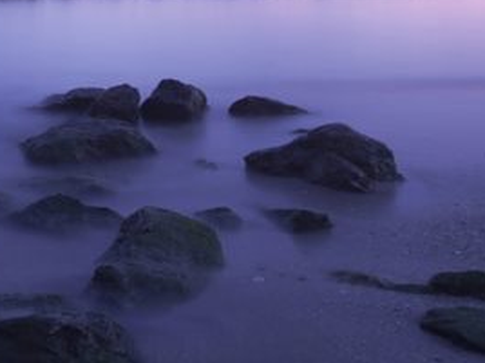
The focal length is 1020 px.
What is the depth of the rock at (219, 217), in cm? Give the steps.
Endpoints: (195, 214), (243, 224)
Real size ≈ 31.3 cm
Size in the image = √((243 - 195)² + (224 - 214)²) = 49 px
Distance = focal length · real size / size in the image = 1020 · 31.3 / 49 = 651.6 cm
